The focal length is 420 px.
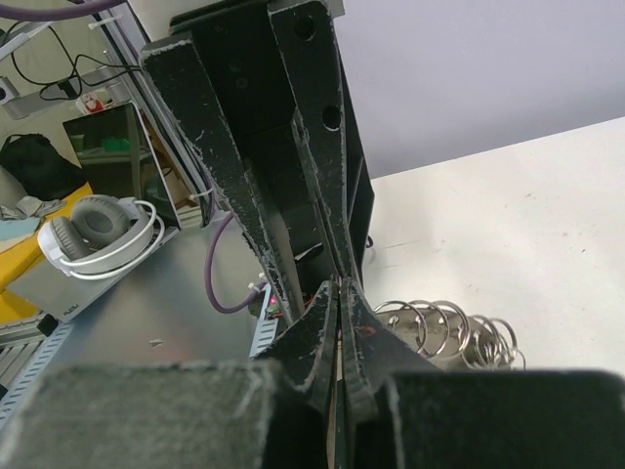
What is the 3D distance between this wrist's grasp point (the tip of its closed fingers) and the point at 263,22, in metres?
0.098

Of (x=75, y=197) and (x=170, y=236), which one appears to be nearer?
(x=170, y=236)

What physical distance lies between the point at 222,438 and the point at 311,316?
0.076 m

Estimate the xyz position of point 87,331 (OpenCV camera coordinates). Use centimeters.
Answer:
(-33.9, 14.7, 66.1)

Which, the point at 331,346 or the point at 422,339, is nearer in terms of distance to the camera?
the point at 331,346

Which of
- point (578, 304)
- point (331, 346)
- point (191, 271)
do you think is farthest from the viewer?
point (191, 271)

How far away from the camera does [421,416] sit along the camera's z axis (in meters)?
0.030

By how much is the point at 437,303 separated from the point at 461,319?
49mm

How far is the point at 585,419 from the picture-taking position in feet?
0.095

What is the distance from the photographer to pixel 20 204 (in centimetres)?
258.7

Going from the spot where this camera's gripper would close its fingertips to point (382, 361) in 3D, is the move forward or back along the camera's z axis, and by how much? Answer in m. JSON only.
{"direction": "back", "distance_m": 0.071}

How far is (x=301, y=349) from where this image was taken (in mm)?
86

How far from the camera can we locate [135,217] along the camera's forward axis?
82.5cm

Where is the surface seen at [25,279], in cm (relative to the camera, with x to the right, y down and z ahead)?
(-54.7, 8.7, 84.6)

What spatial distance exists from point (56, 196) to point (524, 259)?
2846 mm

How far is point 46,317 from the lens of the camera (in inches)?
27.79

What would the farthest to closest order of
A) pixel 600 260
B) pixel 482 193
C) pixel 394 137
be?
pixel 394 137, pixel 482 193, pixel 600 260

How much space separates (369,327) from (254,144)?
0.324 ft

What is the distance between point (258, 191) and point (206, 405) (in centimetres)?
13.7

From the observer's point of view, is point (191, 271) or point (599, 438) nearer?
point (599, 438)

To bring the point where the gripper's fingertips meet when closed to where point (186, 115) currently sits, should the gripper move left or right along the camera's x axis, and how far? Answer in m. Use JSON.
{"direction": "left", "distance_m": 0.055}

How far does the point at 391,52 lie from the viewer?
68.7 cm

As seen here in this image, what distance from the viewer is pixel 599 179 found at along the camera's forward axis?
0.541 meters

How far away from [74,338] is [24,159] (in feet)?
7.921

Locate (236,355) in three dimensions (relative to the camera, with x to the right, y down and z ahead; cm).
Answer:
(-9.0, 14.5, 51.4)

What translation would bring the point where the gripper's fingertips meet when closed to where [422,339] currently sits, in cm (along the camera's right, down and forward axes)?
(10.1, 8.7, 26.9)

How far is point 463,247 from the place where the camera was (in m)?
0.525
